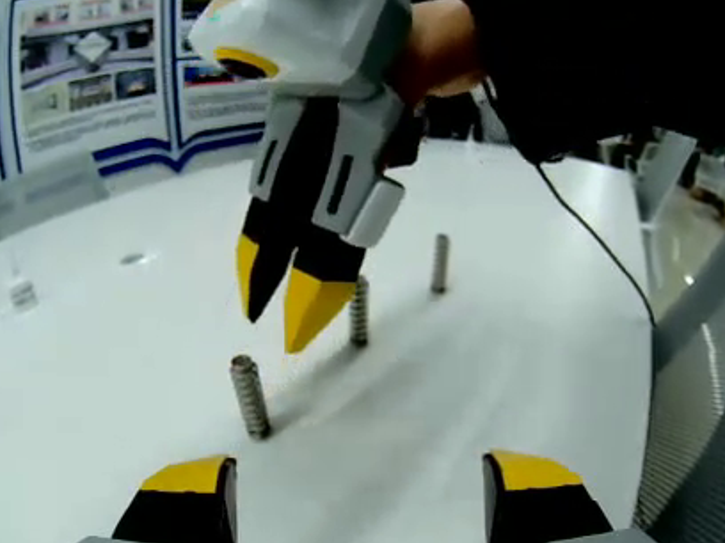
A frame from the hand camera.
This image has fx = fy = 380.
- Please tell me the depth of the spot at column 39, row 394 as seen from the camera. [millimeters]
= 213
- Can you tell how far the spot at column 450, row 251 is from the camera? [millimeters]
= 462
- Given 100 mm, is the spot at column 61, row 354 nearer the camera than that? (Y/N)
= N
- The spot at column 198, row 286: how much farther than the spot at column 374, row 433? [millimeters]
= 170
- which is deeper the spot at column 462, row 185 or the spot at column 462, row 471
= spot at column 462, row 185
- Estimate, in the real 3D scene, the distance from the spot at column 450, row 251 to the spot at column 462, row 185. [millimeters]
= 396
